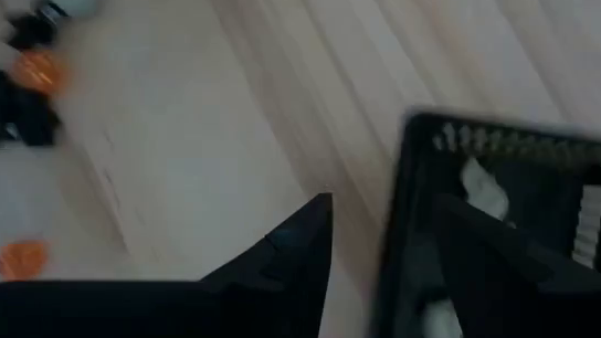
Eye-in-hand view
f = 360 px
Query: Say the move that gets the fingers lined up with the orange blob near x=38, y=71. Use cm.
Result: Slide 19.0 cm left and 2.4 cm up.
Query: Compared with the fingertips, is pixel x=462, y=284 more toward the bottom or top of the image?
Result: Pixel x=462, y=284 is closer to the bottom edge than the fingertips.
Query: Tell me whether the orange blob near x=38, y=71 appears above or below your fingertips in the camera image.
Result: The orange blob near x=38, y=71 appears above the fingertips in the camera image.
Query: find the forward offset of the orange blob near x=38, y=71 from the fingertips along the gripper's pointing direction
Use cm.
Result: Estimated 11.4 cm.
